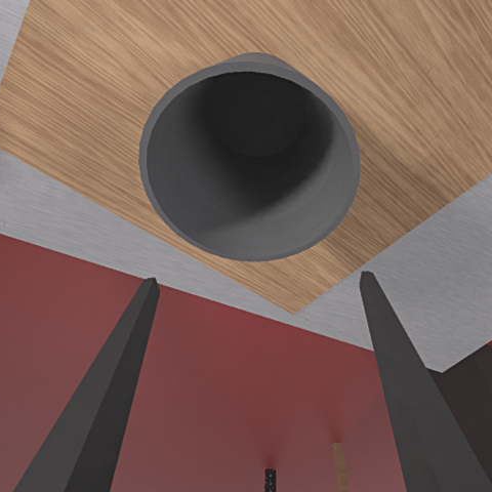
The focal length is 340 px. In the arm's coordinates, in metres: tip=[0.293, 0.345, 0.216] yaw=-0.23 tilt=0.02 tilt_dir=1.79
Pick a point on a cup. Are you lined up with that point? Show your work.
Cup: at (249, 160)
Where the gripper would land: (264, 137)
Error right in the picture ≈ -0.010 m
Error up in the picture ≈ -0.013 m
Picture right, in the arm's axes = (cos(yaw), sin(yaw)) = (cos(-0.23), sin(-0.23)) = (0.974, -0.228)
Picture up, in the arm's axes = (-sin(yaw), cos(yaw)) = (0.228, 0.974)
Move = error right * picture right + error up * picture up = -0.010 * (0.974, -0.228) + (-0.013) * (0.228, 0.974) = (-0.013, -0.010) m
Target = tip + move = (0.293, 0.345) + (-0.013, -0.010) = (0.280, 0.335) m
Length of the move = sqrt((-0.013)^2 + (-0.010)^2) = 0.016 m
Lined up (within 0.02 m)? 0.016 < 0.02, so yes
